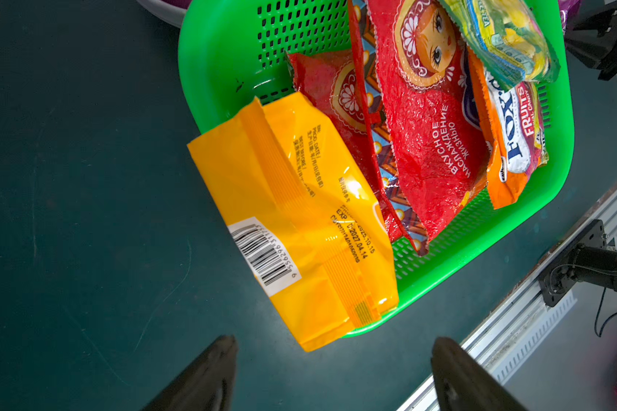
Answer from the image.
Please say distance from gripper finger tip until the green basket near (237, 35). I need it in cm.
=> 20.6
Please say distance from gripper finger tip until the yellow bag near (293, 197). I need it in cm.
=> 6.7
